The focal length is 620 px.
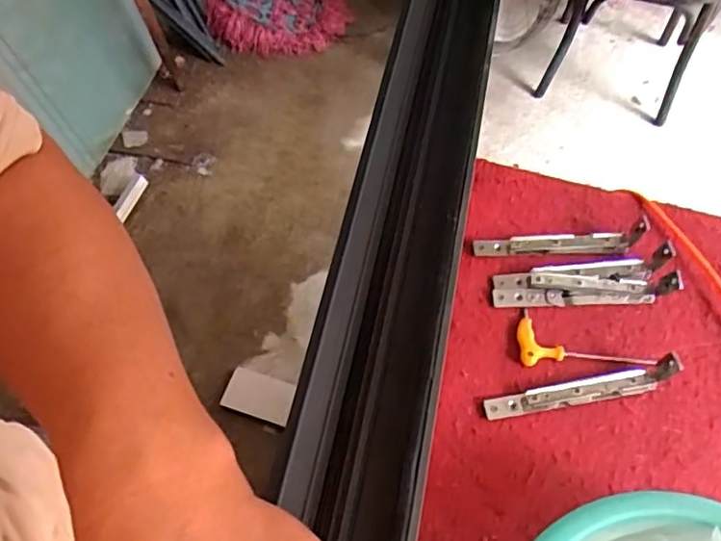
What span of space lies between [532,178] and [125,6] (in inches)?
62.84

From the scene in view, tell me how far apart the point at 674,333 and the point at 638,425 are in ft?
0.41

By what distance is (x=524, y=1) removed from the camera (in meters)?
2.02

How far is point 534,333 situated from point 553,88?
159.6 cm

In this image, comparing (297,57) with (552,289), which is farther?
(297,57)

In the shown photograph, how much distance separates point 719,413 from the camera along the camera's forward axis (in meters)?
0.64

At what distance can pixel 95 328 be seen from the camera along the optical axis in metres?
0.28

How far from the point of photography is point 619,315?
69.4 cm

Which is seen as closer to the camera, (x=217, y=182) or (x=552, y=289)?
(x=552, y=289)

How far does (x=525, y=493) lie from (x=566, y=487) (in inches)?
1.70

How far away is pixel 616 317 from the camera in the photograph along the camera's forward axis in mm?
693

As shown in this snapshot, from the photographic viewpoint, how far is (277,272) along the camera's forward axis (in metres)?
1.63

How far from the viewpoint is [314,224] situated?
1720mm

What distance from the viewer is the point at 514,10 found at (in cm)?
201.2

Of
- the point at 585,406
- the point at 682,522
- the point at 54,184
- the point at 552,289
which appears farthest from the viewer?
the point at 552,289

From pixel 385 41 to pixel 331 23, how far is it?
0.21 m

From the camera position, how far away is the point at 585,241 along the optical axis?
2.403 ft

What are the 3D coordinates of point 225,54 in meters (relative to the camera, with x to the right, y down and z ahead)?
(-0.465, -0.747, 2.126)

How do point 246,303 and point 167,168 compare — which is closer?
point 246,303

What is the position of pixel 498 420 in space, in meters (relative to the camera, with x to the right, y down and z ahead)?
(0.141, 0.153, 0.629)

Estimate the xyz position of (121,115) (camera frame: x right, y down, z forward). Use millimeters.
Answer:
(-792, -512, 2041)

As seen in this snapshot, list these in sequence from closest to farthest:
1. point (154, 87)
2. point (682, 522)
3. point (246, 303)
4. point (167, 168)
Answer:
1. point (682, 522)
2. point (246, 303)
3. point (167, 168)
4. point (154, 87)
